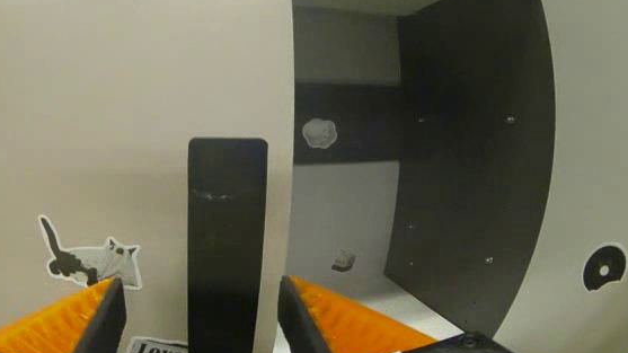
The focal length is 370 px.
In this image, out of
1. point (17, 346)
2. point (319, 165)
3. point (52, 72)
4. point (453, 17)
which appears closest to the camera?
point (17, 346)

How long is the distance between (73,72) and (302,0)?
0.373 meters

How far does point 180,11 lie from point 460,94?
13.99 inches

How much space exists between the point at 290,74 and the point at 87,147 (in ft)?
0.364

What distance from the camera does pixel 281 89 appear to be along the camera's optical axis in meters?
0.175

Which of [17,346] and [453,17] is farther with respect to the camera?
[453,17]

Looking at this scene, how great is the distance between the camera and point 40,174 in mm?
144

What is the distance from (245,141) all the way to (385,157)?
425 millimetres

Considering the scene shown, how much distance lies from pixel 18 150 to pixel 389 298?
50.1 centimetres

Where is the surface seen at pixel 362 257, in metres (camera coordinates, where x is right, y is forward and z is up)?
(0.083, 0.571, -0.148)

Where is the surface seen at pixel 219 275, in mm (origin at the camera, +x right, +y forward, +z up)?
(-38, 148, -50)

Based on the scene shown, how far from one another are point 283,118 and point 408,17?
408mm

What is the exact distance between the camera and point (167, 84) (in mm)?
157

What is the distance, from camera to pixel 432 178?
0.477 metres

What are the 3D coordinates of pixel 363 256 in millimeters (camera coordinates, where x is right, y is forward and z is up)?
(85, 571, -146)

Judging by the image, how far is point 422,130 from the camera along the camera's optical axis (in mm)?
489

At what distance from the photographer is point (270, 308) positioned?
187 millimetres

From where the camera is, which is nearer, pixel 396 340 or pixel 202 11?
pixel 396 340

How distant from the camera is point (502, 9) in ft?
1.023

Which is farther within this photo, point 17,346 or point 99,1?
point 99,1

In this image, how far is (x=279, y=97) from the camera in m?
0.176

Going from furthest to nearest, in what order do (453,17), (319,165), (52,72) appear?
(319,165), (453,17), (52,72)

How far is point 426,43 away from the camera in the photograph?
1.483 feet
